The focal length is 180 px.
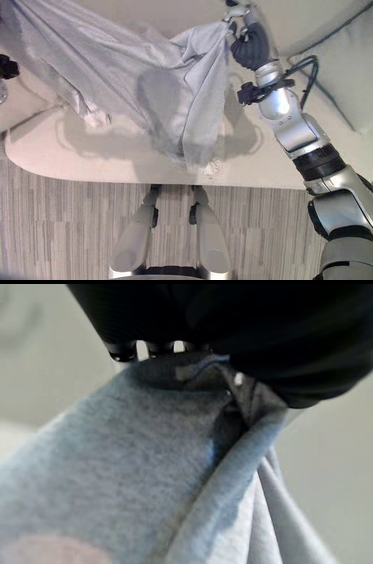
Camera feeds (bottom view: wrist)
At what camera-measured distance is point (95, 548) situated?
7.0cm

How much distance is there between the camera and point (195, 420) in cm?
9.3

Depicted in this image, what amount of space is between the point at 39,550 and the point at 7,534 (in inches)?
0.66

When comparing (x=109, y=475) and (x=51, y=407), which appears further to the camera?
(x=51, y=407)

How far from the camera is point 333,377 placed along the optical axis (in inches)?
2.39

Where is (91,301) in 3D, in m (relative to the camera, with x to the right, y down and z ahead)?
(-0.036, -0.048, 0.066)

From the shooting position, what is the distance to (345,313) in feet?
0.164

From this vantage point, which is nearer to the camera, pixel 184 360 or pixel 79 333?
pixel 184 360

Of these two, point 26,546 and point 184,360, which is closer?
point 26,546

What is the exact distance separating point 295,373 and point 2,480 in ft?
0.387

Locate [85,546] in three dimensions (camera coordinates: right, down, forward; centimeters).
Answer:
(-4.0, 4.3, 7.0)

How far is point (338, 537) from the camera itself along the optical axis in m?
0.195

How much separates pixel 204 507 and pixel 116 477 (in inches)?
1.63

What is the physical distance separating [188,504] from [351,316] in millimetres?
82

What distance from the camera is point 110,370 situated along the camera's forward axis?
196 mm

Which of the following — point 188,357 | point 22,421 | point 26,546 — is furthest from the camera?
point 22,421

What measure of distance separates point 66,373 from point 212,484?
0.201 metres

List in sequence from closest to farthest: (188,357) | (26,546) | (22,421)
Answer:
1. (26,546)
2. (188,357)
3. (22,421)

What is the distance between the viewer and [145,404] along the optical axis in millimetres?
95

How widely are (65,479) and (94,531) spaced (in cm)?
2.6

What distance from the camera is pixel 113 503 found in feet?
0.264

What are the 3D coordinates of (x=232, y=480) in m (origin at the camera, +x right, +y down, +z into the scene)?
(0.018, 0.020, 0.079)

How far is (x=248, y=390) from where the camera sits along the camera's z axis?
0.291 ft
